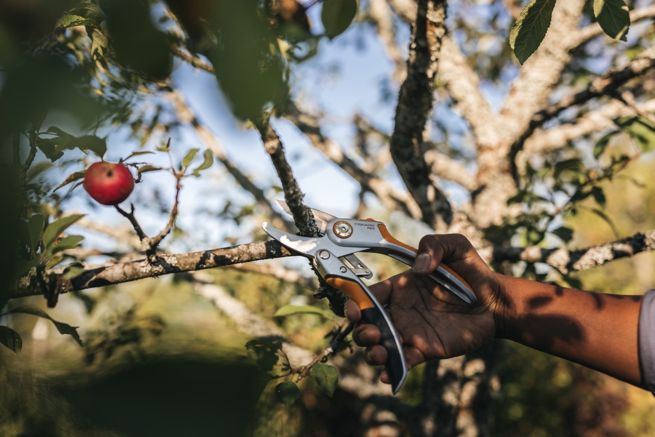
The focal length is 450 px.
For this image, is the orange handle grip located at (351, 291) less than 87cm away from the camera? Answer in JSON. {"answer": true}
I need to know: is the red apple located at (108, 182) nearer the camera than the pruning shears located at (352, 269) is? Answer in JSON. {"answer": true}
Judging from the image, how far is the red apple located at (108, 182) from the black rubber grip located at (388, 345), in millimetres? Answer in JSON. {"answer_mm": 290}
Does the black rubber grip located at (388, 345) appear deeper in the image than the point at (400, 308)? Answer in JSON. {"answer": false}
